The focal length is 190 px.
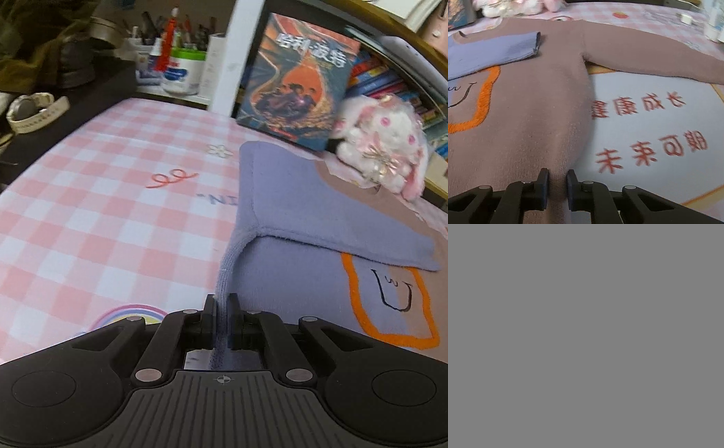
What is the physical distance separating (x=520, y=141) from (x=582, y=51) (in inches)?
6.83

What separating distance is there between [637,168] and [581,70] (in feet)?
0.453

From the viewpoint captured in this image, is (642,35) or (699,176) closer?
(699,176)

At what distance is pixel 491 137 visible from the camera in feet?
0.519

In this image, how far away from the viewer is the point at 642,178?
0.168m

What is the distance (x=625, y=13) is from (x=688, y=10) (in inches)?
11.62

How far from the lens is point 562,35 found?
309 millimetres

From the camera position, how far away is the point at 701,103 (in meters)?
0.235

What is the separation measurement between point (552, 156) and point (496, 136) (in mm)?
56

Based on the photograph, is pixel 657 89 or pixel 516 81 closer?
pixel 516 81

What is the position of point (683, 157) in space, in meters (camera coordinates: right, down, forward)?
(0.106, 0.045, 0.182)

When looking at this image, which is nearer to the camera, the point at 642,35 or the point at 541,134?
the point at 541,134

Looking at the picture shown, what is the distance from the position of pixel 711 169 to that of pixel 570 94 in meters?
0.175

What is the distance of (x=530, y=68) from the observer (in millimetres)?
227

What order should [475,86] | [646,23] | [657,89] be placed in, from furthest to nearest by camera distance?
1. [646,23]
2. [657,89]
3. [475,86]

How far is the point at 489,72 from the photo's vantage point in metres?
0.228

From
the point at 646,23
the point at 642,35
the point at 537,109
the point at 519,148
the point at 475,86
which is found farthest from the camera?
the point at 646,23

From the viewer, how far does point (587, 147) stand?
18.3cm

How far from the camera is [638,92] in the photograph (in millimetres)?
240

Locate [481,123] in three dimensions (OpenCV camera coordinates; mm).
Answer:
(-102, 10, 169)

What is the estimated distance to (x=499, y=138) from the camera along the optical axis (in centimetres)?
15.8

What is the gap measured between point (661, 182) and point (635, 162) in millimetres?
33

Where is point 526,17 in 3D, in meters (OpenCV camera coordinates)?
(-0.132, -0.230, 0.405)
